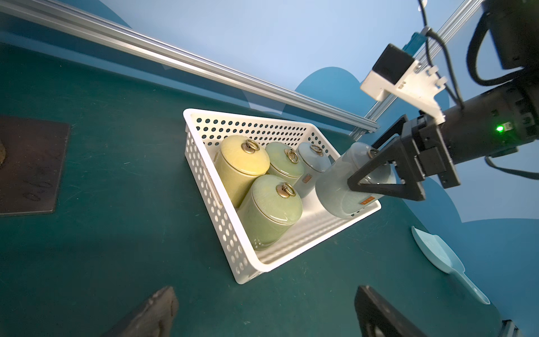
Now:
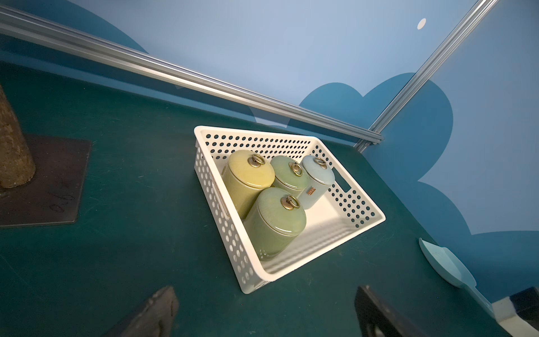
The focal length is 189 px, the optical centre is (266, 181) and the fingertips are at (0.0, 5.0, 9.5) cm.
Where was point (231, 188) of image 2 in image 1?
[224, 176]
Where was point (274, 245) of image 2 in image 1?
[269, 234]
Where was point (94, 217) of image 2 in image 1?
[75, 206]
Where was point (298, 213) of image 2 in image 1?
[294, 201]
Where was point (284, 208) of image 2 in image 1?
[280, 196]
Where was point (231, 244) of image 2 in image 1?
[224, 234]
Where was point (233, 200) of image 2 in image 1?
[226, 188]
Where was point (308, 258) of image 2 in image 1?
[304, 247]
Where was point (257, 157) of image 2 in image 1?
[251, 143]
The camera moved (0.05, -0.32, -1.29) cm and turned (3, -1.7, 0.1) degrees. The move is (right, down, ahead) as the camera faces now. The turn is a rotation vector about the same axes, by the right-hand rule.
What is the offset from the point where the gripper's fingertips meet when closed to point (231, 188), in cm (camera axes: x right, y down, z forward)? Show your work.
In image 1: (224, 176)
Lens distortion: small
Corrected for the turn = (224, 176) rotated by (-3, 1.7, -0.1) degrees = (230, 186)
Parallax in y = 186 - 188 = -2 px, too small to triangulate
Depth ~ 28.1 cm
Right of the camera = (x - centre x) * depth / focal length = (231 - 266) * 28.1 / 189 = -5.2 cm
Down from the camera = (y - centre y) * depth / focal length = (188 - 181) * 28.1 / 189 = 1.0 cm
Offset = (right, down, depth) - fingertips = (-5.2, 1.0, 28.1) - (0.0, 5.0, 9.5) = (-5.2, -4.0, 18.6) cm
If I closed now, would that point be between the fingertips? no
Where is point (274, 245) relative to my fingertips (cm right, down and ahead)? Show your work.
In image 1: (269, 234)
Lens distortion: small
Corrected for the turn = (269, 234) rotated by (-3, 1.7, -0.1) degrees = (275, 245)
Parallax in x = 275 - 274 = 1 px, too small to triangulate
Depth ~ 26.1 cm
Right of the camera ~ 1.2 cm
Down from the camera ~ 8.2 cm
Offset = (right, down, depth) - fingertips = (1.2, 8.2, 26.1) - (0.0, 5.0, 9.5) = (1.2, 3.2, 16.6) cm
If I closed now, would that point be between the fingertips? no
